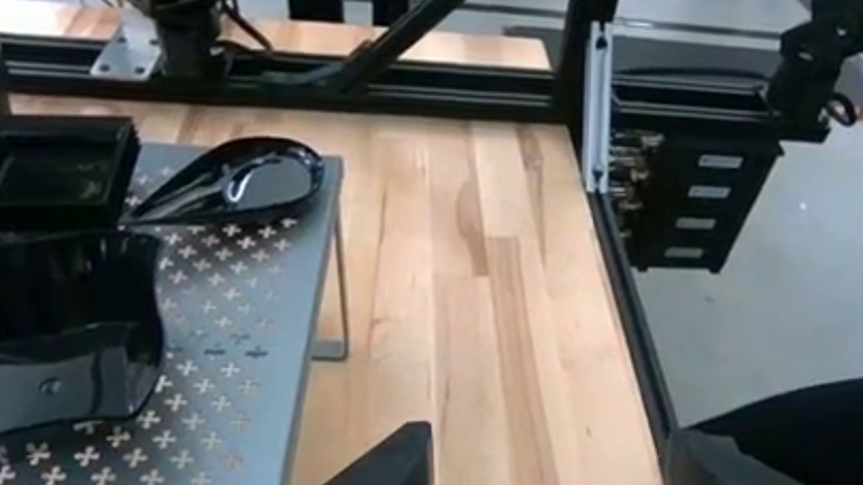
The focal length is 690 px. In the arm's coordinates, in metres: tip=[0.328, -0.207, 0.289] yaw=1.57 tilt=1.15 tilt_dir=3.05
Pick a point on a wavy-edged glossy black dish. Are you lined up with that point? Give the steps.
Wavy-edged glossy black dish: pixel (11, 330)
Where the gripper would land, going straight down: below the picture
Gap right in the picture ≈ -0.171 m
Gap up in the picture ≈ 0.118 m
Picture right, in the arm's axes = (cos(yaw), sin(yaw)) = (cos(1.57), sin(1.57)) = (0.001, 1.000)
Picture up, in the arm's axes = (-sin(yaw), cos(yaw)) = (-1.000, 0.001)
Move = gap right × picture right + gap up × picture up = -0.171 × (0.001, 1.000) + 0.118 × (-1.000, 0.001) = (-0.118, -0.171) m
Goal = tip + move = (0.328, -0.207) + (-0.118, -0.171) = (0.210, -0.378) m
Distance to move = √((-0.118)² + (-0.171)²) = 0.208 m
Lined up (within 0.02 m)? 0.208 ≥ 0.02, so no
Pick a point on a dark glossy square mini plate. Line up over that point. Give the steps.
Dark glossy square mini plate: pixel (39, 177)
Where the gripper would land, going straight down: below the picture
Gap right in the picture ≈ -0.184 m
Gap up in the picture ≈ 0.182 m
Picture right, in the arm's axes = (cos(yaw), sin(yaw)) = (cos(1.57), sin(1.57)) = (0.001, 1.000)
Picture up, in the arm's axes = (-sin(yaw), cos(yaw)) = (-1.000, 0.001)
Move = gap right × picture right + gap up × picture up = -0.184 × (0.001, 1.000) + 0.182 × (-1.000, 0.001) = (-0.182, -0.184) m
Goal = tip + move = (0.328, -0.207) + (-0.182, -0.184) = (0.146, -0.391) m
Distance to move = √((-0.182)² + (-0.184)²) = 0.259 m
Lined up to begin with (within 0.02 m)? 0.259 ≥ 0.02, so no
